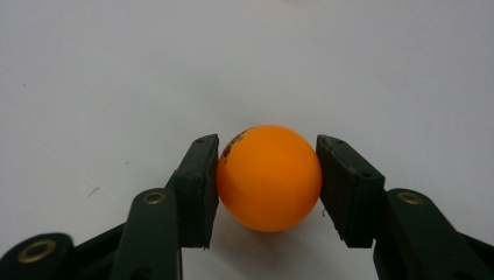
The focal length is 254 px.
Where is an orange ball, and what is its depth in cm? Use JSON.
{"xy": [268, 175], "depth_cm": 7.3}
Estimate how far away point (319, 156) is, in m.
0.09
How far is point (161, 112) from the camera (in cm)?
13.8
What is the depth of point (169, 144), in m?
0.13
